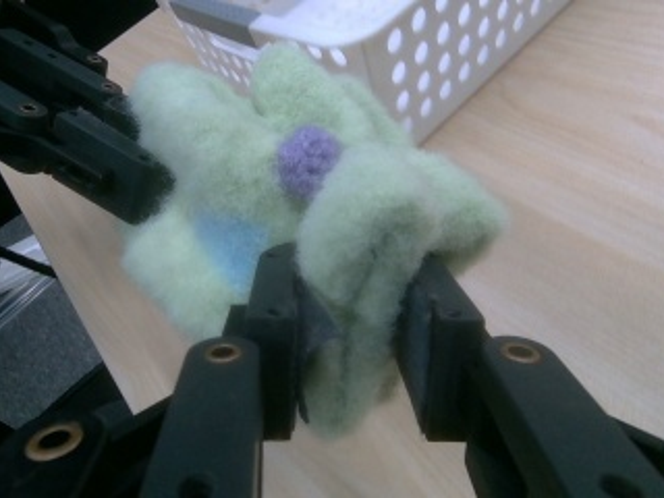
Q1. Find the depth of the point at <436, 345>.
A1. 3 inches

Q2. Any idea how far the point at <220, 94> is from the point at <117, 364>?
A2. 6 inches

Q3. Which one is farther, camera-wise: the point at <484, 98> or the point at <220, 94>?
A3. The point at <484, 98>

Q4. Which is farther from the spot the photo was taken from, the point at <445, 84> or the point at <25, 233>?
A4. The point at <25, 233>

